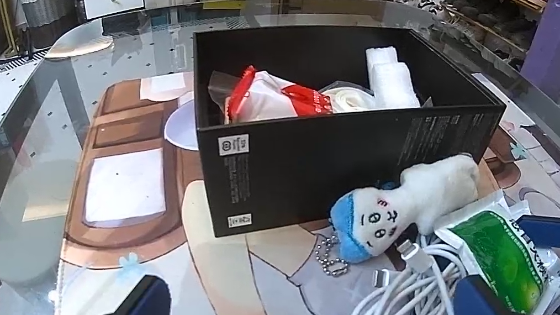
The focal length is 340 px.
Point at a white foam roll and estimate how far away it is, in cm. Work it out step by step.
Position in the image: (390, 79)
Endpoints: (371, 87), (412, 84)
Size in pixels = √((412 − 371)² + (87 − 84)²) = 41 px
True size ≈ 2.7 cm
Depth = focal length × true size ÷ size in pixels = 340 × 2.7 ÷ 41 = 22.4 cm
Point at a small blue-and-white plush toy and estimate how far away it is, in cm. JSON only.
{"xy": [368, 219], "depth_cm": 16.9}
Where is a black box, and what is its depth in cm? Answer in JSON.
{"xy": [282, 172], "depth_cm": 16.2}
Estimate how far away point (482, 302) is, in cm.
9.0
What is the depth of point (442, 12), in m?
1.751
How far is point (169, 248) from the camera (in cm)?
17.3
